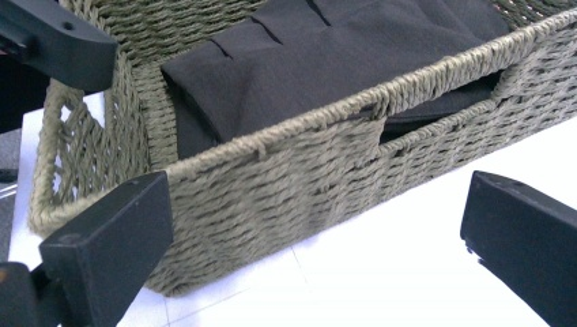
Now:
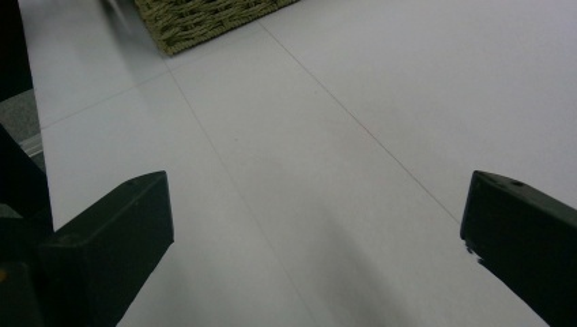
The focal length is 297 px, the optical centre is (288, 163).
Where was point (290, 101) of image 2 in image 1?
out of view
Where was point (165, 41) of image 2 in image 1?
[167, 289]
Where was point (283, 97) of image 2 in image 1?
out of view
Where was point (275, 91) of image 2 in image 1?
out of view
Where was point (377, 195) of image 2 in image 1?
out of view
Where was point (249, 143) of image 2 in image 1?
out of view
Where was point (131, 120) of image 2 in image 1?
out of view
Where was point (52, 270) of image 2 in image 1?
on the gripper
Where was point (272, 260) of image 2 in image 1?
out of view
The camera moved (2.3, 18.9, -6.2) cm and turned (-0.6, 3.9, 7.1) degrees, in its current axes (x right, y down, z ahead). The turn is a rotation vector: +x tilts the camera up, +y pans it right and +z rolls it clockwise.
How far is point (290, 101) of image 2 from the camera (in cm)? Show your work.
Match in image 1: out of view, so can't triangulate
Depth ≈ 21.7 cm
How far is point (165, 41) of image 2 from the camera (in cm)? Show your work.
Match in image 1: (167, 289)
Lens distortion: small
Corrected for the turn = (167, 289) rotated by (0.6, -3.9, -7.1) degrees = (160, 304)
Disparity in y = 304 - 41 = 263 px
Pixels from centre = 304 - 163 = 141 px
Depth = (focal length · move down - pixels from centre · move ahead) / disparity = (297 · 18.9 - 141 · (-6.2)) / 263 = (5613.3 - (-874.2)) / 263 = 6487.5 / 263 = 24.7 cm
